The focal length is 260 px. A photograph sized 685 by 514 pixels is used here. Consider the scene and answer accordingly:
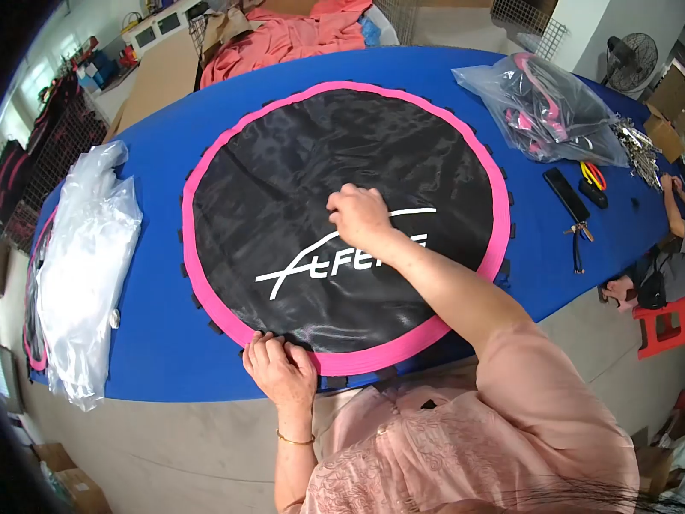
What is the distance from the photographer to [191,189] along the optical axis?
52.4 centimetres

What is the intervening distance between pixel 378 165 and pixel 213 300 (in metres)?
0.441

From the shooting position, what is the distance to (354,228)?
0.417m

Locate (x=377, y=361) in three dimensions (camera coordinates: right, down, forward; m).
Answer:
(0.052, 0.168, 0.399)

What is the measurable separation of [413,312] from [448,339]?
13.0cm

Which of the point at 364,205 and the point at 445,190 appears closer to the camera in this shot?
the point at 364,205

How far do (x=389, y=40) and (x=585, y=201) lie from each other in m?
1.492

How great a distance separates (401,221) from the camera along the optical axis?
50.5 centimetres

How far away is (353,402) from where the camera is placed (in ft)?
1.558

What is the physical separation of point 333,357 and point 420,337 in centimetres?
14.6

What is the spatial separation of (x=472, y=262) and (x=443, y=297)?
0.154m

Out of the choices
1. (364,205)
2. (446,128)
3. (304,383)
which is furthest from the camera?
(446,128)

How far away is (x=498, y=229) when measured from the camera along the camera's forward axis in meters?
0.458

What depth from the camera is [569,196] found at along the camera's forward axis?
0.486 m

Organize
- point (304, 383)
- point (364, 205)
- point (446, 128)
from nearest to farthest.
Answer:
point (304, 383) < point (364, 205) < point (446, 128)

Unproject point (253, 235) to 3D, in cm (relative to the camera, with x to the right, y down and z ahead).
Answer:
(-18.0, -4.3, 50.8)

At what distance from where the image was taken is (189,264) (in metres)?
0.491

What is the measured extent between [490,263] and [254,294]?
17.53 inches

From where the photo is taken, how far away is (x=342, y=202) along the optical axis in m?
0.432

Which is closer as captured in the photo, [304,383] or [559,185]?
[304,383]

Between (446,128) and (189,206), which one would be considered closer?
(189,206)

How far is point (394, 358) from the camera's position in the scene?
0.396 metres

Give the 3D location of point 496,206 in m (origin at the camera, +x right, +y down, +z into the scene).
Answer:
(0.318, -0.107, 0.474)
